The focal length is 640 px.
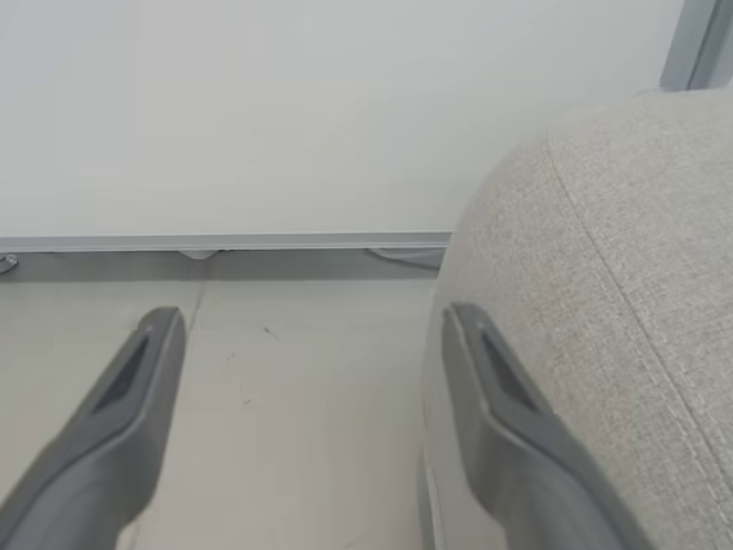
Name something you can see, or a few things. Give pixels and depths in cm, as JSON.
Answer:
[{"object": "white panel", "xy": [121, 8], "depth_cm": 49.5}]

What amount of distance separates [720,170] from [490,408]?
212 mm

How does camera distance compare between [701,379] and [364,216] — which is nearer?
[701,379]

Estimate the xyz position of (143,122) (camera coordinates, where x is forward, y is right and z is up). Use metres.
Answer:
(0.569, -0.207, 0.141)

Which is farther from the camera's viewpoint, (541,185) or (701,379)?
(541,185)

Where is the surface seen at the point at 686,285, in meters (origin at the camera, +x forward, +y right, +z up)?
(0.218, 0.102, -0.003)

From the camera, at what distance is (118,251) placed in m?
0.722

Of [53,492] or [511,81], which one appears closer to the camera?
[53,492]

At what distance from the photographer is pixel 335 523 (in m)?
0.489

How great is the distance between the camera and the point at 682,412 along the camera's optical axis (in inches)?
7.49

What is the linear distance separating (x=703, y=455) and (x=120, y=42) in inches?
20.05

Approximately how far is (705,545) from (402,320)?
19.01 inches

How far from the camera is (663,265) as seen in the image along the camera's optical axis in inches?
8.95

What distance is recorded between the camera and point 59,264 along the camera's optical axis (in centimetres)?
70.1

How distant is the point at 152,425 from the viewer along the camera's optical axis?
0.286 feet

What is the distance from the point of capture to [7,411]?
54.9 cm

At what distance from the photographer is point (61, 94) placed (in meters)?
0.541

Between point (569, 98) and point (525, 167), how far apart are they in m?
0.317
